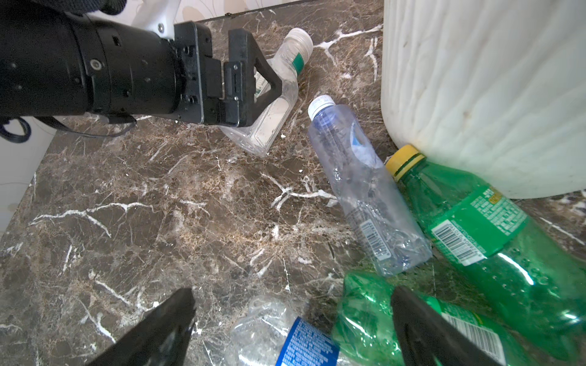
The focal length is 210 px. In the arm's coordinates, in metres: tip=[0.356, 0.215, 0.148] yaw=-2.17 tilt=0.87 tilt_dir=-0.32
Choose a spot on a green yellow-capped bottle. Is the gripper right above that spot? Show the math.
Green yellow-capped bottle: at (529, 278)
Going straight down, the gripper lands at: (330, 279)
Error right in the image ~ 0.135 m
Error up in the image ~ 0.005 m
Image right, in the arm's axes = (cos(yaw), sin(yaw)) = (cos(-2.17), sin(-2.17)) = (-0.564, -0.826)
Image up, in the arm's axes = (-sin(yaw), cos(yaw)) = (0.826, -0.564)
Move = error right * image right + error up * image up = 0.135 * (-0.564, -0.826) + 0.005 * (0.826, -0.564) = (-0.072, -0.114) m
Goal = tip + move = (0.356, 0.215) + (-0.072, -0.114) = (0.284, 0.101) m
Length of the move = sqrt((-0.072)**2 + (-0.114)**2) = 0.135 m
Lined up (within 0.02 m)? 0.135 >= 0.02, so no
